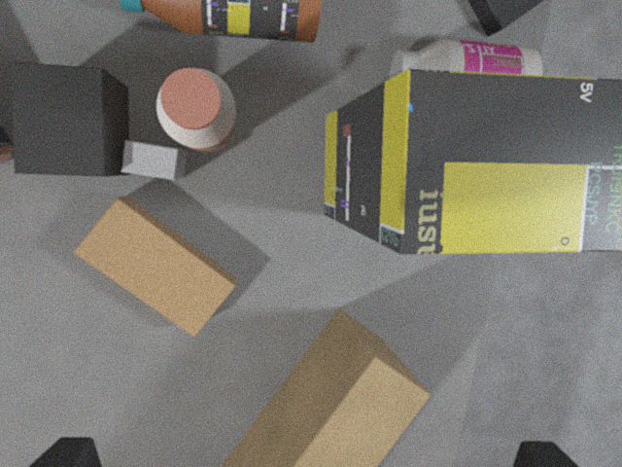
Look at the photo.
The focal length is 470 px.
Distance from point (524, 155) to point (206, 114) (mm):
157
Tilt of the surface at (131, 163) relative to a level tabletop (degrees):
0
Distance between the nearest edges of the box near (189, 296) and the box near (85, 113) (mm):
16
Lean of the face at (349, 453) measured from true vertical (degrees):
90
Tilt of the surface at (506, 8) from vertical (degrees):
90
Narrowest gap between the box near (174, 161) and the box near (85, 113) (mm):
6
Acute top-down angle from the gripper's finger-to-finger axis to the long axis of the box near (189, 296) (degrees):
39
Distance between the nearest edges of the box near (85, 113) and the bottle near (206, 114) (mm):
34
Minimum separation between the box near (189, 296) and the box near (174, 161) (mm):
21
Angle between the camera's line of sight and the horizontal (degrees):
78
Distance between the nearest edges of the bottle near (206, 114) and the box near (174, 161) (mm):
4
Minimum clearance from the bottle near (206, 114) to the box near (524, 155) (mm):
73
